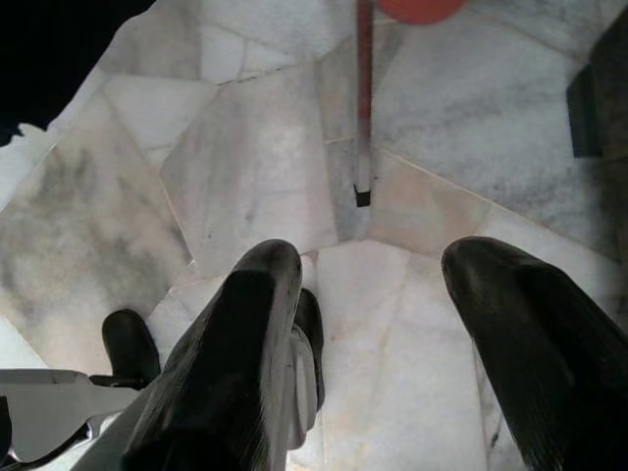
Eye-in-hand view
From the camera's viewpoint, the farther of the surface at x=482, y=193 and the surface at x=539, y=327 is the surface at x=482, y=193.
From the camera's viewpoint, the farther of the surface at x=540, y=318 and the surface at x=466, y=233 is the surface at x=466, y=233.
From the lens, the surface at x=261, y=97 is about sixty-six centimetres away.
A string stretched from the surface at x=261, y=97 to the surface at x=540, y=318 would measure sixty-five centimetres.
The surface at x=191, y=86 sits sixty-six centimetres from the camera.
distance from the surface at x=482, y=193 to the surface at x=539, y=327 is roughly sixty-two centimetres
From the lens, the surface at x=429, y=125 is about sixty-four centimetres away.
